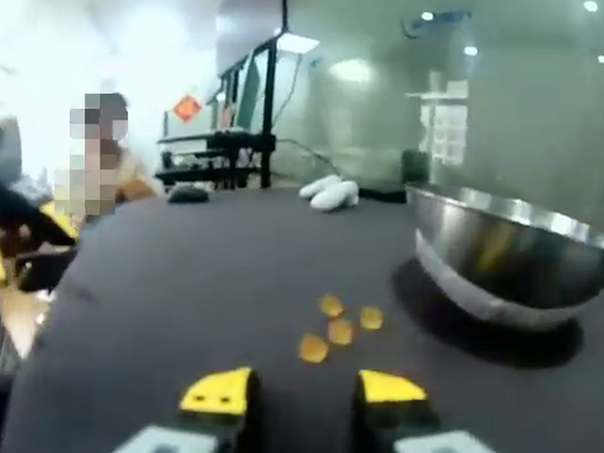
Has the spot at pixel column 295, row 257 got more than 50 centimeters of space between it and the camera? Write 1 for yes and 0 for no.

0

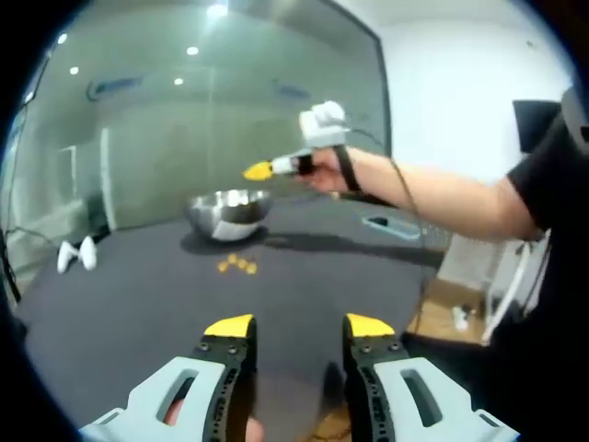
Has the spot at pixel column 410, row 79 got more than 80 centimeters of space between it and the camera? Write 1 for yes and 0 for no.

1

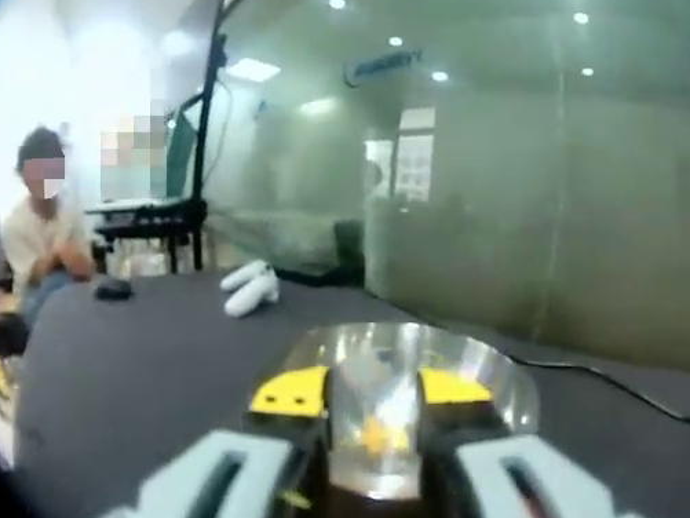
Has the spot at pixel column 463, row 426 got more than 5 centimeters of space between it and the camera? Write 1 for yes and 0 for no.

1

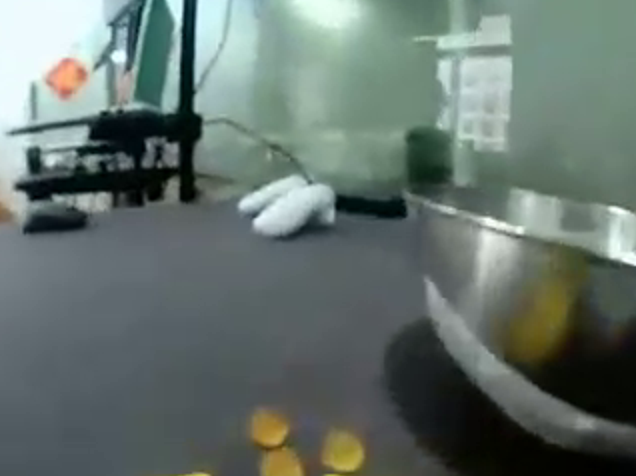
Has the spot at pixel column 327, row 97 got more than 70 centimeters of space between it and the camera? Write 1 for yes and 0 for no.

1

